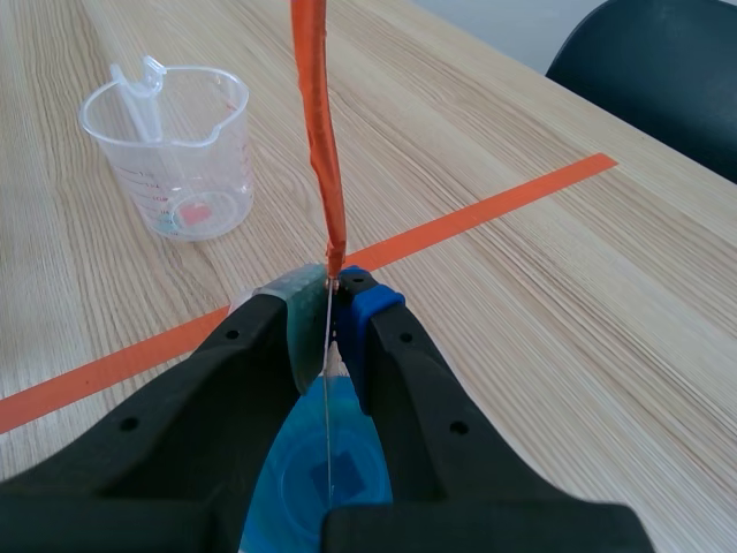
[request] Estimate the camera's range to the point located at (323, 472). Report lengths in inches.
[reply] 7.8 in
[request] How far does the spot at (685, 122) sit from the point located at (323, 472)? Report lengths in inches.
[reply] 18.6 in
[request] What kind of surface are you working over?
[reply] I'm working over a light table with a wood-grain finish.
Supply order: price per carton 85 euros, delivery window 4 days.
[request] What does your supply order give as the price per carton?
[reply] The price per carton is 85 euros.
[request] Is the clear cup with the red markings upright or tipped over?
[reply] Upright
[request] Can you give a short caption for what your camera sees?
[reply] Robot gripper over cups on a table
